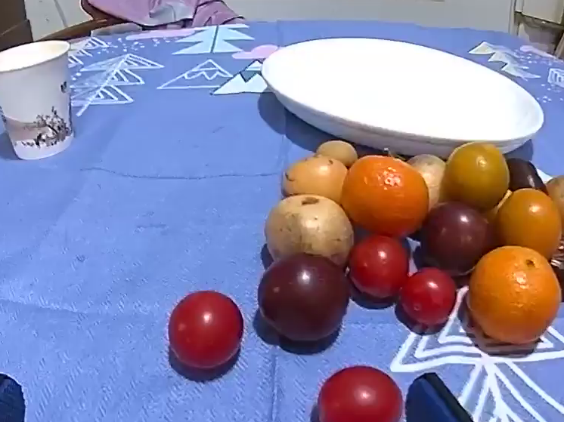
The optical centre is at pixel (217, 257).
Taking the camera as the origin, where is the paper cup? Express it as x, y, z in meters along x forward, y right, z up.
(0.308, -0.135, 0.127)
